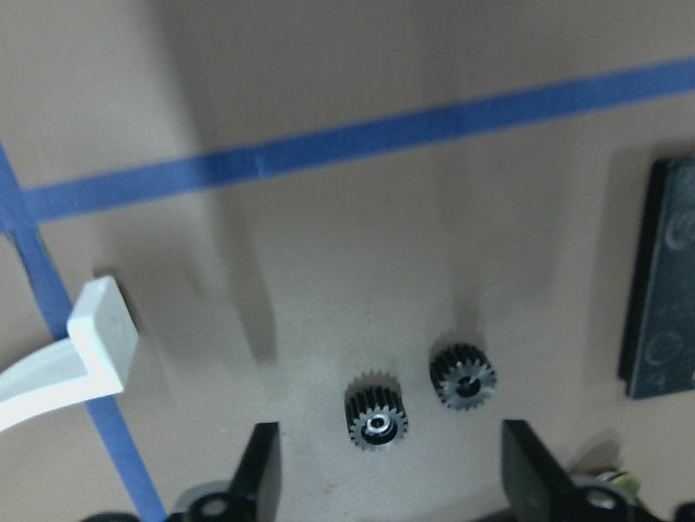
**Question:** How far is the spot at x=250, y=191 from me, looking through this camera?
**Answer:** approx. 150 mm

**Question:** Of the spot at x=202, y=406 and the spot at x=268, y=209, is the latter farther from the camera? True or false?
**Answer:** false

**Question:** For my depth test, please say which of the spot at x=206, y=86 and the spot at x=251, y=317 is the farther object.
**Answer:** the spot at x=251, y=317

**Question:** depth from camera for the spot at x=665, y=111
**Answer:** approx. 157 mm

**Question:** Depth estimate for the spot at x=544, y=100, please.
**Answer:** approx. 151 mm

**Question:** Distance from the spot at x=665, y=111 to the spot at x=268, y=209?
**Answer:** approx. 127 mm

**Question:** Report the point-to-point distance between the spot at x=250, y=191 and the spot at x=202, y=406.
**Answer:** approx. 79 mm

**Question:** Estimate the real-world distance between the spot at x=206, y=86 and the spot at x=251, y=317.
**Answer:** approx. 72 mm

